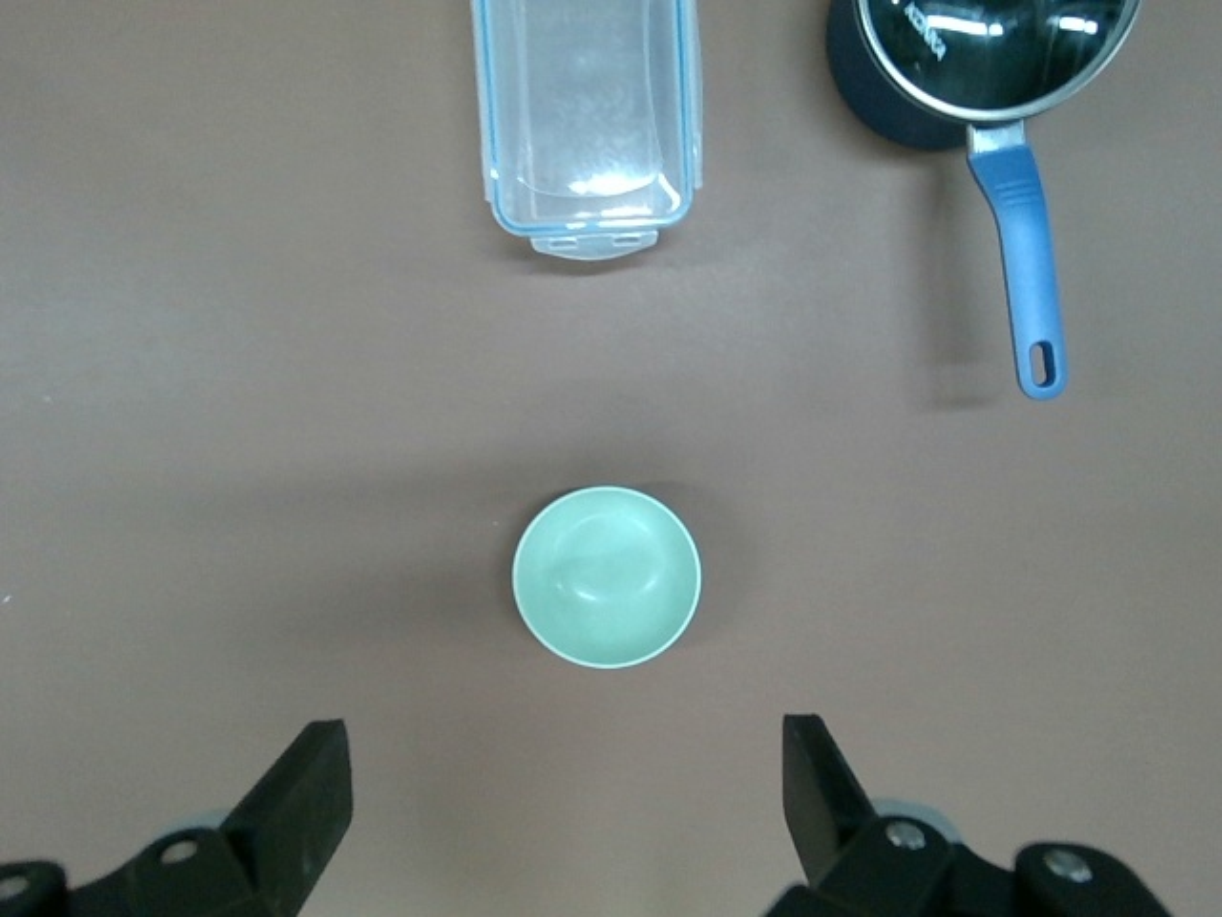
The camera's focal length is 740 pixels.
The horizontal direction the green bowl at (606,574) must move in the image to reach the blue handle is right.
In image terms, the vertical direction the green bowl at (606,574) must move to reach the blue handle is up.
